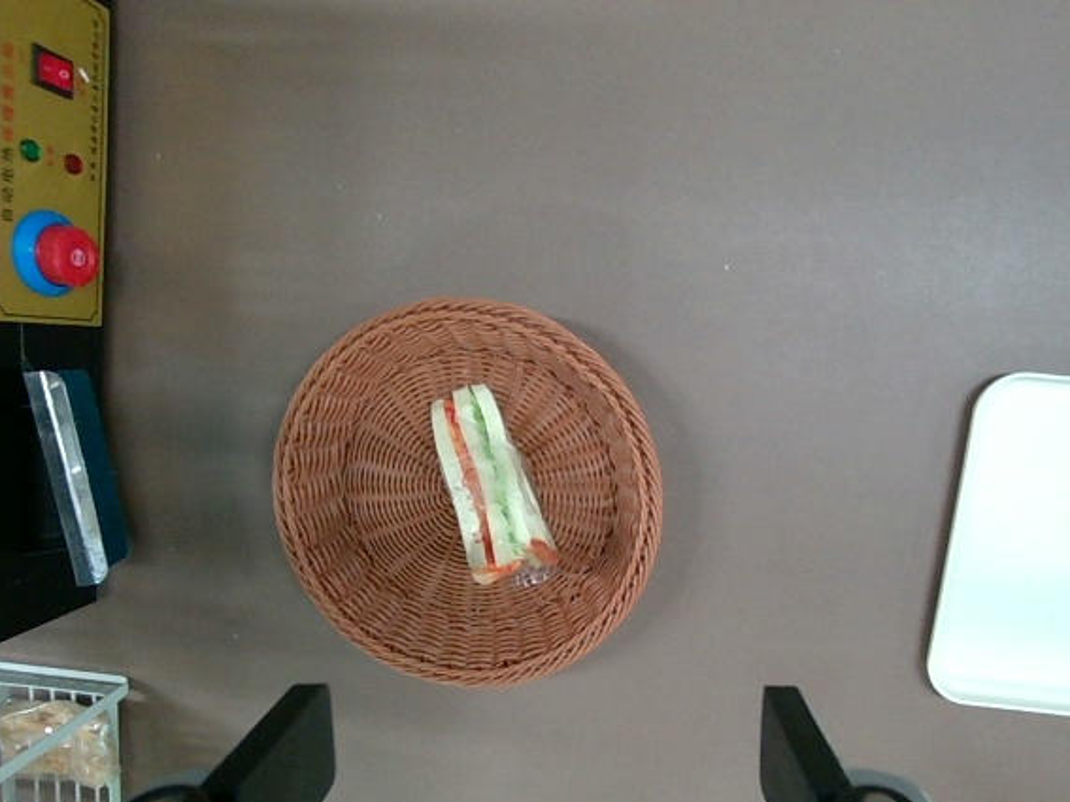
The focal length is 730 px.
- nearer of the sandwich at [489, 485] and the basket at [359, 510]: sandwich
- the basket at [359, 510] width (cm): 29.0
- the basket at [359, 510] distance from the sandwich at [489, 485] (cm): 15.7
